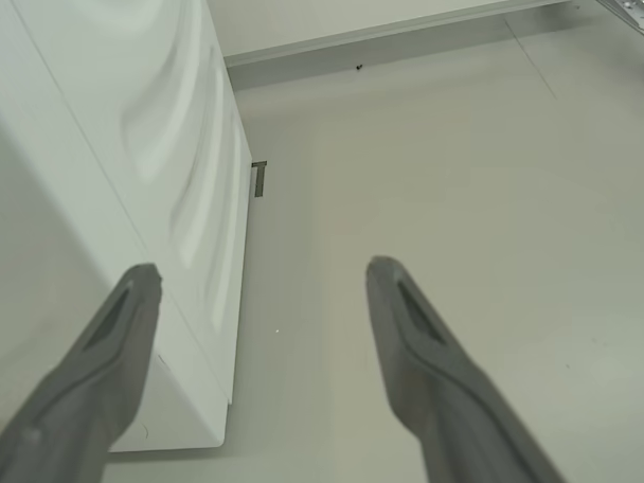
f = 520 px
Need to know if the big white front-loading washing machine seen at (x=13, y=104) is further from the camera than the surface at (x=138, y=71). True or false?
False
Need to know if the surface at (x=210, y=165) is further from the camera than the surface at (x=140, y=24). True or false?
True
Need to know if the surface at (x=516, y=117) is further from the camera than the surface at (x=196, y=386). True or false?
True
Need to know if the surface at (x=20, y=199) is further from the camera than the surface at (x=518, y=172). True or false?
False
